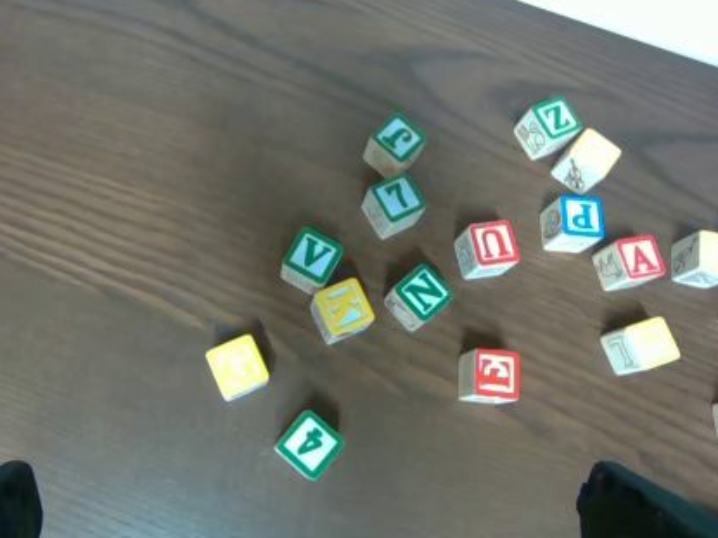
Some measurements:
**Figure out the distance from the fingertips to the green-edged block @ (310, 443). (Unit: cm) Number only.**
24.1

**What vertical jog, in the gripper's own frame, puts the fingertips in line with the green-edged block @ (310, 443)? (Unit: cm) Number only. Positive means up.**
-15.1

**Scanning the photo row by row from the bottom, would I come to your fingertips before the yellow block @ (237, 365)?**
yes

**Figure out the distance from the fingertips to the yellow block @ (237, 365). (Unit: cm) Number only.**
24.7

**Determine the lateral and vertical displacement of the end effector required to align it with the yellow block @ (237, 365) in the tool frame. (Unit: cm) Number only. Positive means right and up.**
[-4.0, -11.4]

